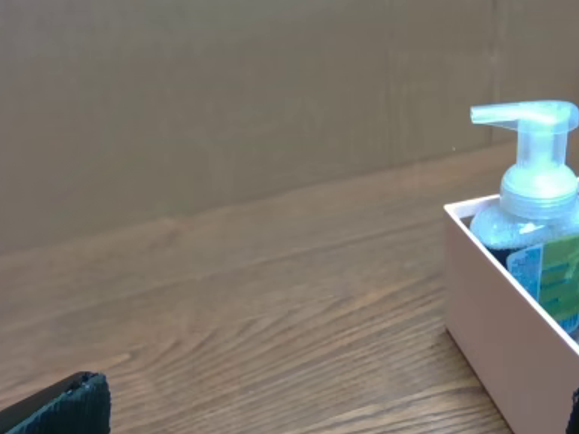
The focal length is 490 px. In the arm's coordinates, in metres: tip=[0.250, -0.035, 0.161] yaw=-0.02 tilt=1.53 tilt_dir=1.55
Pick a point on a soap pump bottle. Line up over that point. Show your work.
Soap pump bottle: pixel (536, 228)
Spot straight below the gripper: below the image
Offset right in the image ~ 0.107 m
Offset up in the image ~ 0.178 m
Image right, in the arm's axes = (cos(yaw), sin(yaw)) = (cos(-0.02), sin(-0.02)) = (1.000, -0.020)
Image up, in the arm's axes = (-sin(yaw), cos(yaw)) = (0.020, 1.000)
Move = offset right * image right + offset up * image up = 0.107 * (1.000, -0.020) + 0.178 * (0.020, 1.000) = (0.111, 0.176) m
New position = tip + move = (0.250, -0.035) + (0.111, 0.176) = (0.361, 0.141) m
Distance to move = sqrt(0.111**2 + 0.176**2) = 0.208 m
Lined up already (within 0.02 m)? 0.208 >= 0.02, so no
